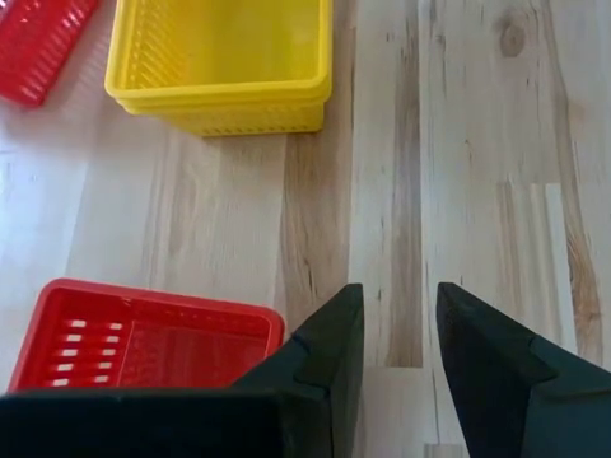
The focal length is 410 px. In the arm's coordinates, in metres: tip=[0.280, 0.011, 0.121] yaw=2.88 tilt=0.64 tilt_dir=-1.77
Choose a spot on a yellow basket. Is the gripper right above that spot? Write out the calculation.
Yellow basket: at (218, 68)
Spot straight below the gripper: (396, 333)
Error right in the image ≈ -0.120 m
Error up in the image ≈ 0.182 m
Image right, in the arm's axes = (cos(yaw), sin(yaw)) = (cos(2.88), sin(2.88)) = (-0.966, 0.259)
Image up, in the arm's axes = (-sin(yaw), cos(yaw)) = (-0.259, -0.966)
Move = error right × image right + error up × image up = -0.120 × (-0.966, 0.259) + 0.182 × (-0.259, -0.966) = (0.069, -0.207) m
Target = tip + move = (0.280, 0.011) + (0.069, -0.207) = (0.349, -0.196) m
Length of the move = √(0.069² + (-0.207)²) = 0.218 m
Lined up (within 0.02 m)? 0.218 ≥ 0.02, so no
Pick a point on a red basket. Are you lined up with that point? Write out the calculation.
Red basket: at (116, 336)
Spot straight below the gripper: (396, 333)
Error right in the image ≈ -0.157 m
Error up in the image ≈ -0.002 m
Image right, in the arm's axes = (cos(yaw), sin(yaw)) = (cos(2.88), sin(2.88)) = (-0.966, 0.259)
Image up, in the arm's axes = (-sin(yaw), cos(yaw)) = (-0.259, -0.966)
Move = error right × image right + error up × image up = -0.157 × (-0.966, 0.259) + (-0.002) × (-0.259, -0.966) = (0.152, -0.039) m
Target = tip + move = (0.280, 0.011) + (0.152, -0.039) = (0.432, -0.028) m
Length of the move = √(0.152² + (-0.039)²) = 0.157 m
Lined up (within 0.02 m)? 0.157 ≥ 0.02, so no
